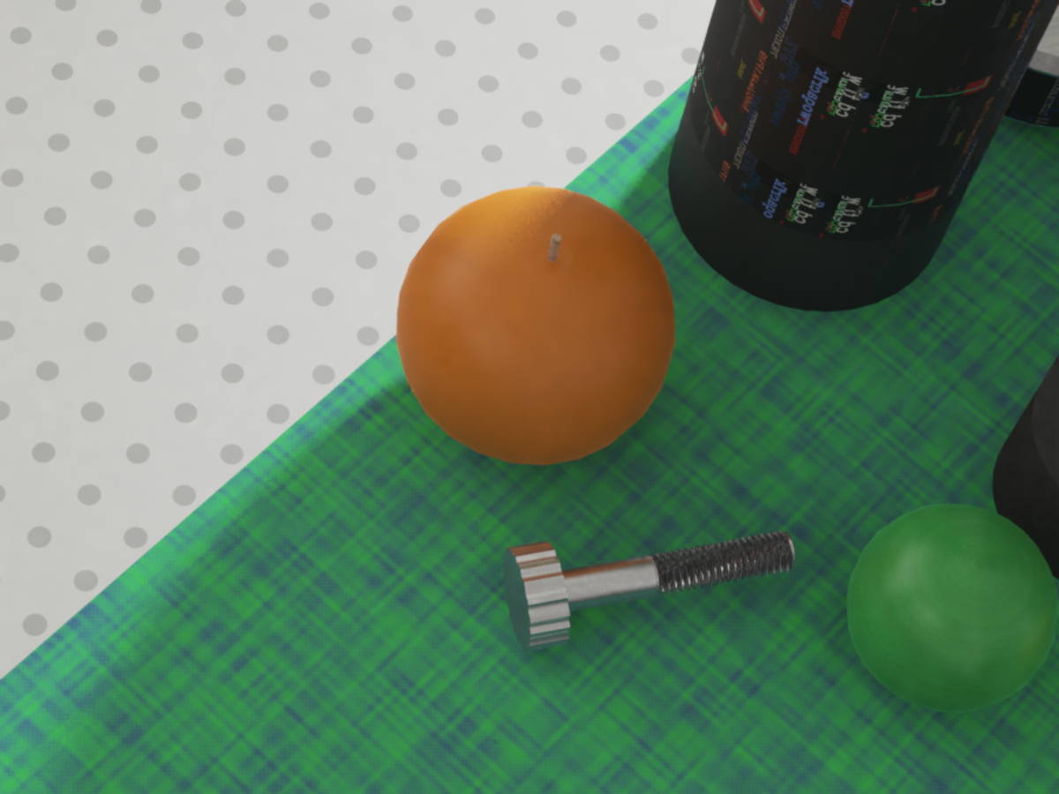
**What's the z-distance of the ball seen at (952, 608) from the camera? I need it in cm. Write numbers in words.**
Sixty-four centimetres

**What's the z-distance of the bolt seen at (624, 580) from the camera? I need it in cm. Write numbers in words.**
Sixty-seven centimetres

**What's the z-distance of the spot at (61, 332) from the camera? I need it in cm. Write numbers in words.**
One hundred seventy-eight centimetres

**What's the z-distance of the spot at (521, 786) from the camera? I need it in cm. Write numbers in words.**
Sixty-six centimetres

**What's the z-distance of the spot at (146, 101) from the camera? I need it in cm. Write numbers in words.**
One hundred eighty-nine centimetres

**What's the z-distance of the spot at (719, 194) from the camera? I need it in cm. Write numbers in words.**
Seventy-two centimetres

